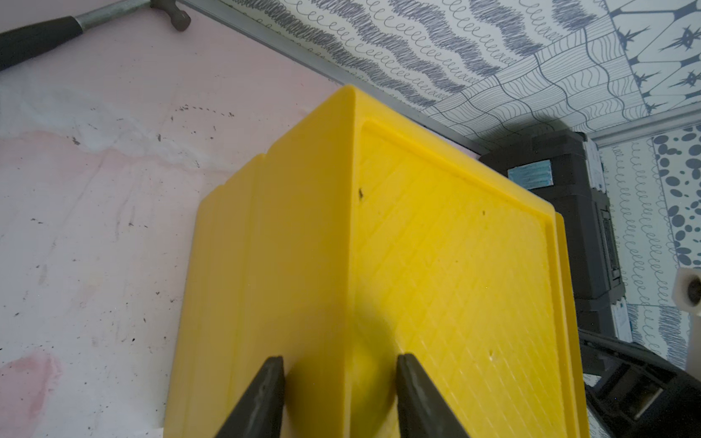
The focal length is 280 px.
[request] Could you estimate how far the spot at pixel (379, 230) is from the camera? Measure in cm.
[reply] 9.7 centimeters.
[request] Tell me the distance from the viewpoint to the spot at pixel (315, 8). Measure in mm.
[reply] 315 millimeters.
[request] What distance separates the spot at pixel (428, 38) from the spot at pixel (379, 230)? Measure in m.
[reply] 0.351 meters.
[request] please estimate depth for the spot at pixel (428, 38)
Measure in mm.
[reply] 356 millimeters.
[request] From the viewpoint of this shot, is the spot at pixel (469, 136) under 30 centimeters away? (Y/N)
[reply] N.
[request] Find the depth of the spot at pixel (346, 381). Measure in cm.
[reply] 7.5 centimeters.
